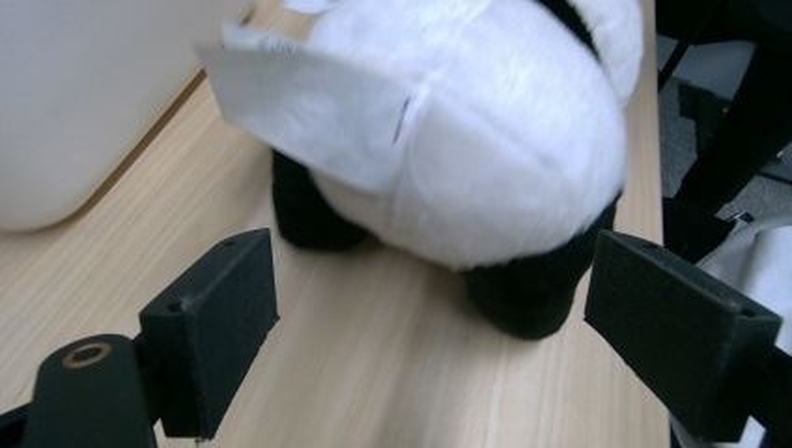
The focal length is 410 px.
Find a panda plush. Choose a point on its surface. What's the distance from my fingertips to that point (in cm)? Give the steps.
Where the fingertips would meet: at (432, 247), depth ≈ 11.2 cm
Panda plush: at (482, 183), depth ≈ 12.7 cm
Forward = object depth - fingertip depth = 12.7 - 11.2 = 1.5 cm
Right of the fingertips ≈ 1.7 cm
Down from the fingertips ≈ -1.9 cm
Distance = √(forward² + right² + down²) = √(1.5² + 1.7² + (-1.9)²) = 3.0 cm
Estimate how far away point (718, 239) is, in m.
0.378
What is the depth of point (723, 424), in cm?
6.3
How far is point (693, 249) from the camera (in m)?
0.373
